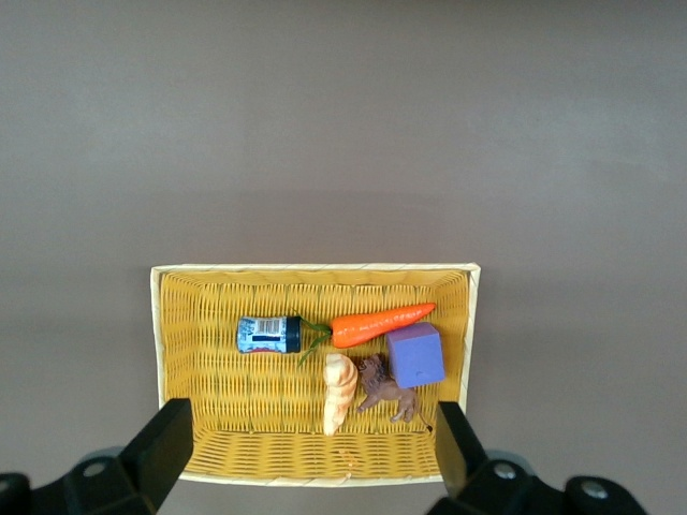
So is the purple block left of the fingers, or right of them?
a) left b) right
b

Quick one: depth of the carrot?
a) 0.318 m b) 0.536 m
b

Advance the TCP 0.2 m along its approach direction: would it remain short of the yellow basket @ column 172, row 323?
a) Yes b) No
a

Distance the end effector must still advance to draw even with the purple block?
a) 0.990 m b) 1.702 m c) 0.335 m d) 0.576 m
c

How much does the wrist need to advance for the fingertips to be even with the small dark bottle?
a) 0.576 m b) 0.346 m
b

The small dark bottle: left or right of the hand?
a) left b) right
a

